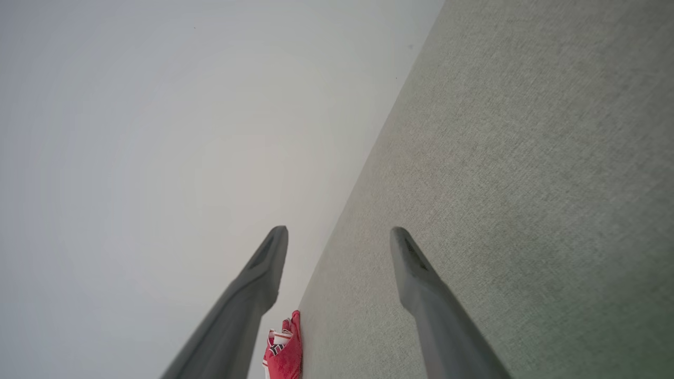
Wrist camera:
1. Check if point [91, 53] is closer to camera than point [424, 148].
no
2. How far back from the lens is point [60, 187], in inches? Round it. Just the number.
24
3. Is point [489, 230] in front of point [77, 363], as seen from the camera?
yes
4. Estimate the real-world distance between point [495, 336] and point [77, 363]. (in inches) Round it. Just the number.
48
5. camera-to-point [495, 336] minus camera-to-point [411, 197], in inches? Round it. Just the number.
-4
